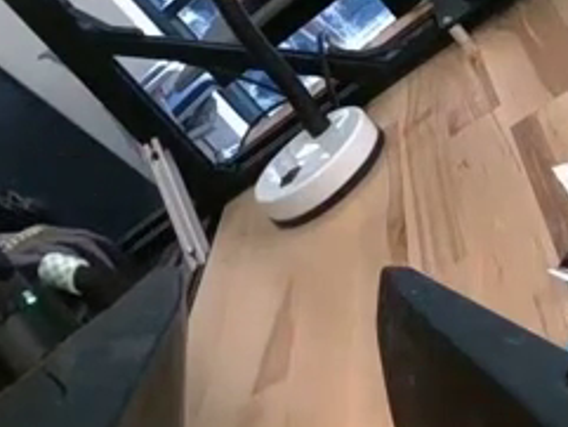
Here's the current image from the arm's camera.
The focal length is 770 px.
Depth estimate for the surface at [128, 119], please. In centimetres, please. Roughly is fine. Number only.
81
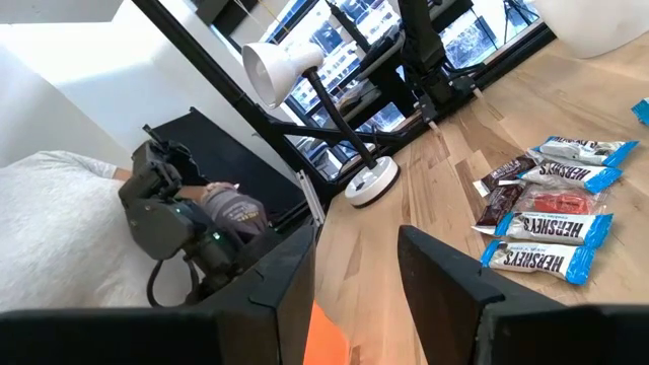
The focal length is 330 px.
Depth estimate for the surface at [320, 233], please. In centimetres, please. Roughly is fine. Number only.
73
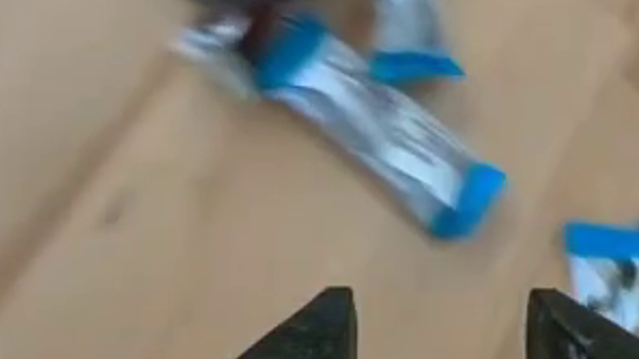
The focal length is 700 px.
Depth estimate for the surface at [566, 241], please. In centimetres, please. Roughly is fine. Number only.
25
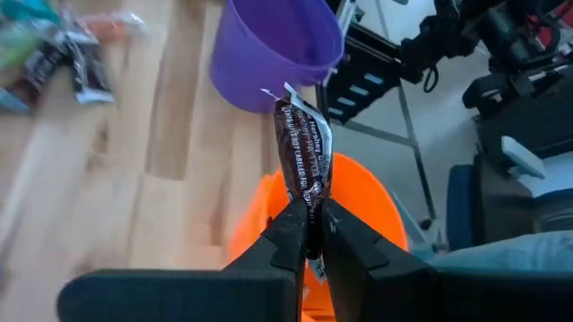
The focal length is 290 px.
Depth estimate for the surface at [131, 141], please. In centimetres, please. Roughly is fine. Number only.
29
